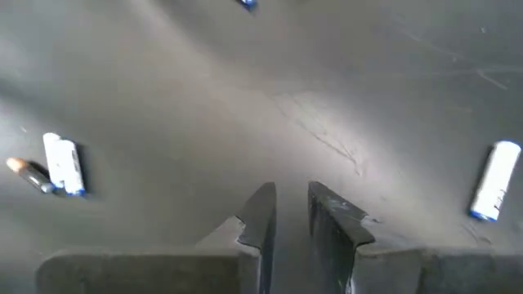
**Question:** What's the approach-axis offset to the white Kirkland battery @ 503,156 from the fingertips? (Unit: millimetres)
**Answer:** approximately 40 mm

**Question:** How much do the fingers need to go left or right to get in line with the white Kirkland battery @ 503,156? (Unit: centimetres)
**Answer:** right by 12.1 cm

